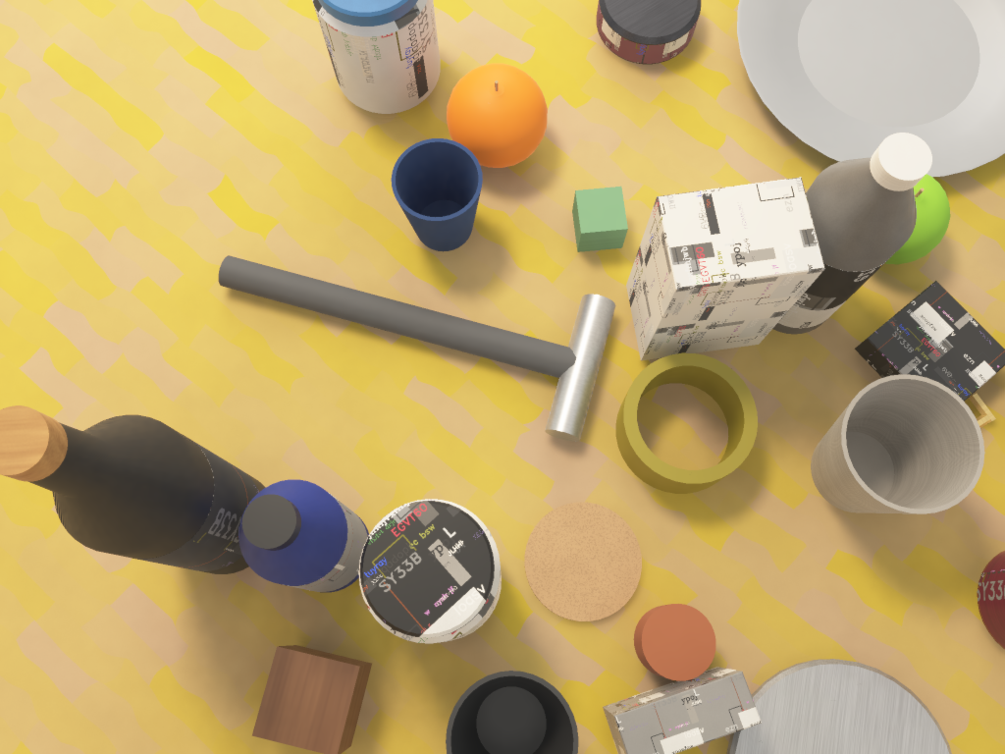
How much is the width of the cylinder at (x=675, y=641) in inches? Reply in plain English.
Answer:
The breadth of the cylinder at (x=675, y=641) is about 2.1in.
Need the closer of the cup at (x=439, y=191) and the cylinder at (x=675, y=641) to the camera. Reply in plain English.
Answer:
Of the cup at (x=439, y=191) and the cylinder at (x=675, y=641), the one in front from the camera's view is the cylinder.
The block at (x=600, y=219): how wide in inches? Reply in plain English.
Answer:
The true width of the block at (x=600, y=219) is 1.6in.
Distance of the box at (x=935, y=344) relative to the block at (x=600, y=219) in inches? Reply in plain English.
Answer:
The segment joining the block at (x=600, y=219) and the box at (x=935, y=344) has a length of 10.5in.
How far into the scene is the block at (x=600, y=219), counting from the camera in inches? Reply in plain English.
Answer:
The block at (x=600, y=219) lies at roughly 27.5in from the camera.
